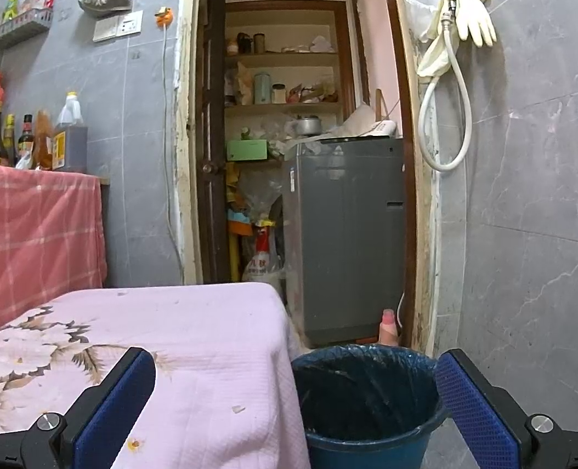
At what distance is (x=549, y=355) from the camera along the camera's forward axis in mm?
536

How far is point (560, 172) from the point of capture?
0.515 metres

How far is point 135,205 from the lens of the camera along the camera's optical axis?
87.9 cm

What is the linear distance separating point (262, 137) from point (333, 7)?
1099 millimetres

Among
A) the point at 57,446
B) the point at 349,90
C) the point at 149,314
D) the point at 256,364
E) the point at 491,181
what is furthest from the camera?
the point at 349,90

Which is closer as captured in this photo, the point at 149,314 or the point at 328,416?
the point at 149,314

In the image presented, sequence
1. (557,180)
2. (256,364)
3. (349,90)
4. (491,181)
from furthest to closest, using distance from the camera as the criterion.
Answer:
1. (349,90)
2. (491,181)
3. (557,180)
4. (256,364)

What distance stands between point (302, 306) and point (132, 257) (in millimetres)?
723

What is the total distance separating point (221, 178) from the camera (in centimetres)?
167.6

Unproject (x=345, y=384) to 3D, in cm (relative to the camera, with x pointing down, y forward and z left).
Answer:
(26.5, 54.9, -10.1)

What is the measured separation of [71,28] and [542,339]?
1.608 m

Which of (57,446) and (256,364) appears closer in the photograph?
(57,446)

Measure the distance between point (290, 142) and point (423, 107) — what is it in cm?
132.9

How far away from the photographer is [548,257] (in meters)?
0.568

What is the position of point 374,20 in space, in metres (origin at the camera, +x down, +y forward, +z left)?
(-1.241, 1.617, -0.485)

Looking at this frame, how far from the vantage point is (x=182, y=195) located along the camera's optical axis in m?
0.896

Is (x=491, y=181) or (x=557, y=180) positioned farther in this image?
(x=491, y=181)

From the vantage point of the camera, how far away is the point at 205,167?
1.638 metres

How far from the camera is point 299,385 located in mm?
522

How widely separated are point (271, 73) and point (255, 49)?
21.2cm

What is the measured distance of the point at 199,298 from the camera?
54.4 cm

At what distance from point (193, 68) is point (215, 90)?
2.721 ft

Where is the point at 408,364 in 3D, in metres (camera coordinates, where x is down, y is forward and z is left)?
(0.214, 0.508, -0.199)
